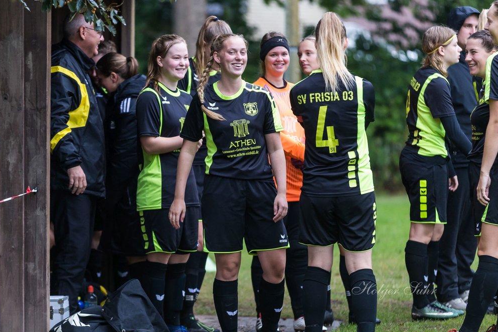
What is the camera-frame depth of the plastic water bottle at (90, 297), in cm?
1339.8
